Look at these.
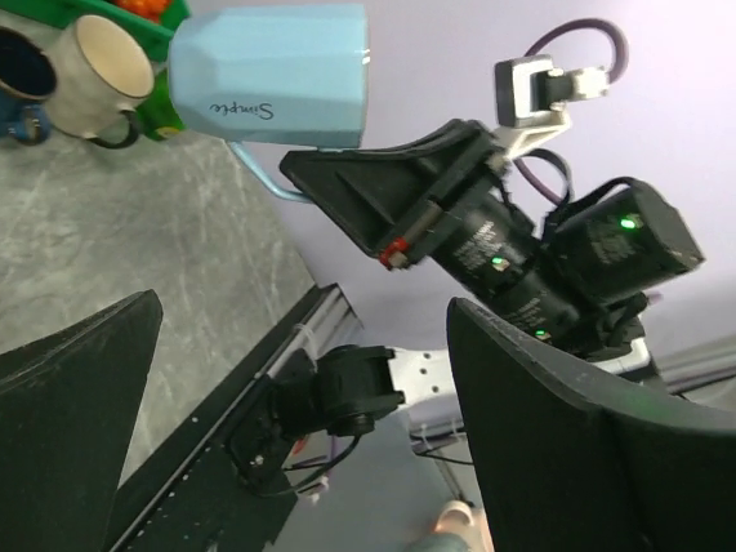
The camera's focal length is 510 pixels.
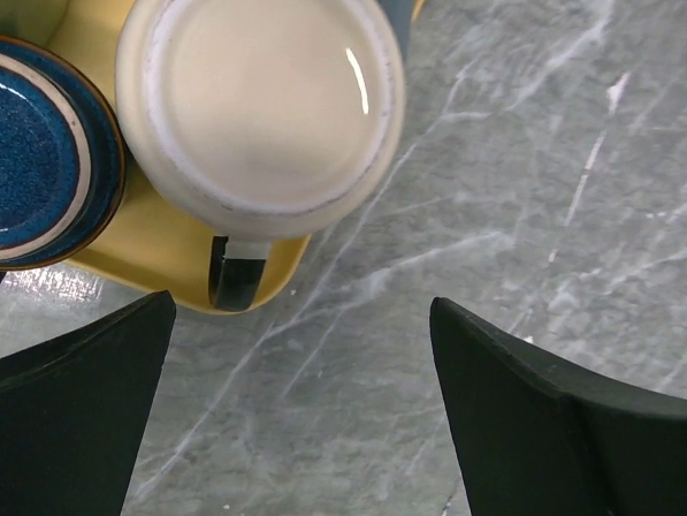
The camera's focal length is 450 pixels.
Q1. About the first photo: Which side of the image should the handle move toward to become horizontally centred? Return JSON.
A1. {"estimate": "right"}

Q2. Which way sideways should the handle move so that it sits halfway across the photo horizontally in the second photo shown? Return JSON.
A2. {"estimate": "right"}

